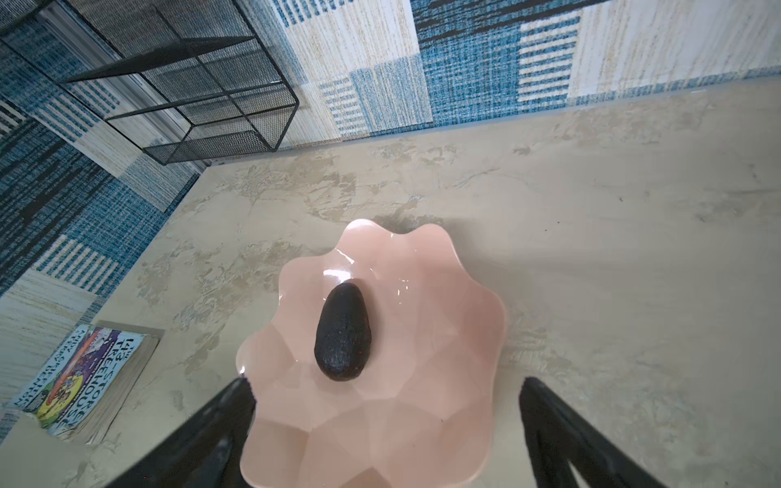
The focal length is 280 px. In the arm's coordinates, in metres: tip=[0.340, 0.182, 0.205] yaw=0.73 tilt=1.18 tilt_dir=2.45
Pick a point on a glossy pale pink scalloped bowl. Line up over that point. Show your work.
Glossy pale pink scalloped bowl: pixel (397, 428)
Spot straight below the gripper: (449, 440)
Error right in the image ≈ -0.048 m
Error up in the image ≈ 0.012 m
Image right, in the arm's axes = (cos(yaw), sin(yaw)) = (cos(0.73), sin(0.73)) = (0.745, 0.667)
Image up, in the arm's axes = (-sin(yaw), cos(yaw)) = (-0.667, 0.745)
Move = error right · image right + error up · image up = -0.048 · (0.745, 0.667) + 0.012 · (-0.667, 0.745) = (-0.044, -0.023) m
New position = tip + move = (0.340, 0.182) + (-0.044, -0.023) = (0.296, 0.159) m
Distance to move = √((-0.044)² + (-0.023)²) = 0.050 m
Lined up before moving (within 0.02 m)? 0.050 ≥ 0.02, so no
